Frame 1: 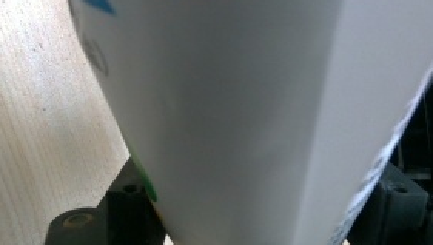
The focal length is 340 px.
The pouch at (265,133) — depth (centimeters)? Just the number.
4.7

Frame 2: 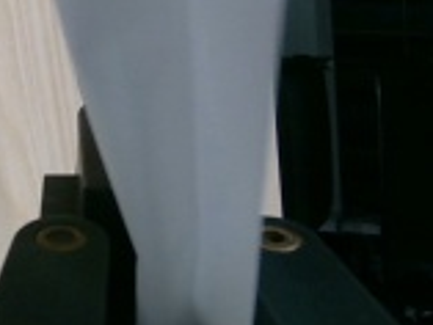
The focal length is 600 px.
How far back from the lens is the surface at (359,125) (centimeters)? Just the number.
135.2

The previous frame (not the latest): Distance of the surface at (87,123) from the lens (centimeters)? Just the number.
15.9

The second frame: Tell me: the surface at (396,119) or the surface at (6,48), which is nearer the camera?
surface at (6,48)

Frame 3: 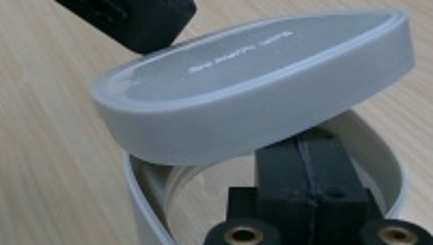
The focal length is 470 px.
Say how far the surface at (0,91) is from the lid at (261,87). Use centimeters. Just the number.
26.7

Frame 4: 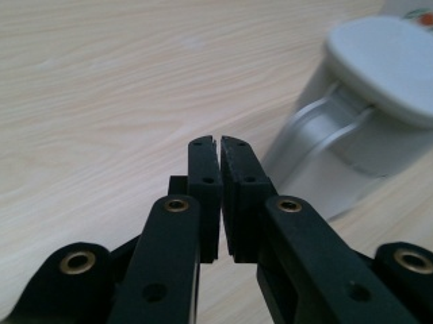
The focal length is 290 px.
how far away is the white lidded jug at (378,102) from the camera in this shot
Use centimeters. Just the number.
13.0

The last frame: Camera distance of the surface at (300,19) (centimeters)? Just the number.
42.2

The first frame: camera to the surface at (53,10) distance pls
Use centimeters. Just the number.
15.3

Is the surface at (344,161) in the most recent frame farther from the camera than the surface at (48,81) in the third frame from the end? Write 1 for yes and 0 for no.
0

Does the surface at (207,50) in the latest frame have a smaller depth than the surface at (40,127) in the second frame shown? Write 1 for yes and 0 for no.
0

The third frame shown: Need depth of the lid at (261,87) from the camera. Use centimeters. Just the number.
9.0

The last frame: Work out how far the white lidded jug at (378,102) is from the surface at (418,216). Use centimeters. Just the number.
16.7

